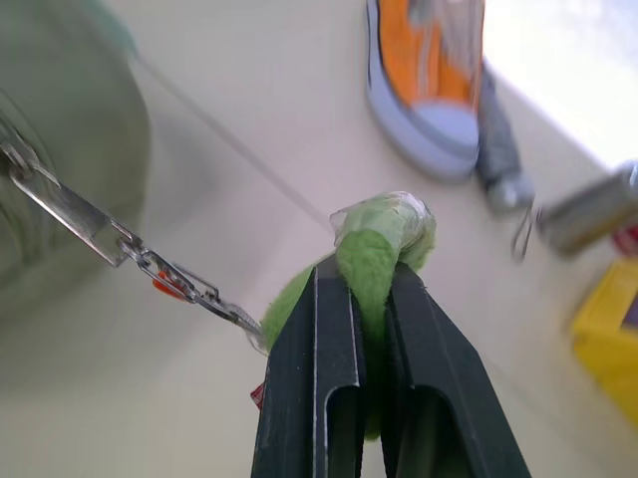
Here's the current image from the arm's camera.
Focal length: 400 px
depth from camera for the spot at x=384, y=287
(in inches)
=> 2.7 inches
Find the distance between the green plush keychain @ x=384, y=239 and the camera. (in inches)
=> 3.0 inches
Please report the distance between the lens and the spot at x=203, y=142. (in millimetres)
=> 272 millimetres
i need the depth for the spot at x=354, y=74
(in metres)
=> 0.393 metres
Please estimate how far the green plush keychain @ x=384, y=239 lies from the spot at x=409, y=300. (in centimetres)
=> 1.4 centimetres
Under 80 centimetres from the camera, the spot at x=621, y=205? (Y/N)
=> Y
